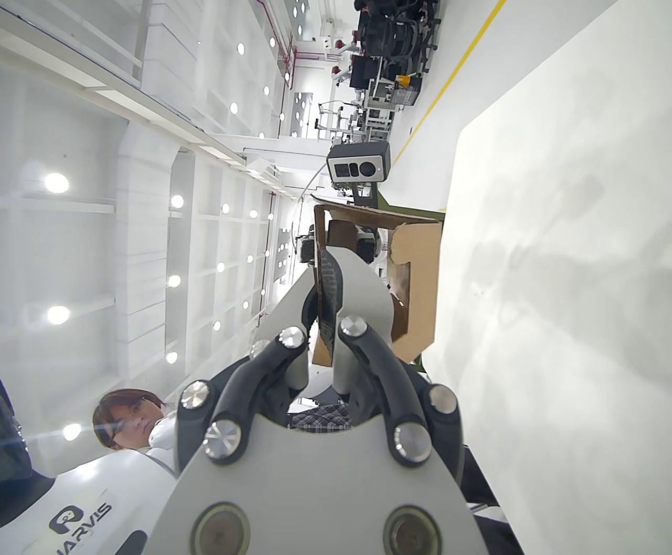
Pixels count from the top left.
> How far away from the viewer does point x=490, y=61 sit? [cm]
170.3 cm
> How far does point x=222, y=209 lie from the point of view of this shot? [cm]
584.8 cm
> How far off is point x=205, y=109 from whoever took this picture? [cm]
470.7 cm
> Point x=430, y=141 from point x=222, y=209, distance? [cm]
466.5 cm
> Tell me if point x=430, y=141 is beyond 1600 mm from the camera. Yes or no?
Yes
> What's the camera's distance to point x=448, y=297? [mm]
560 mm
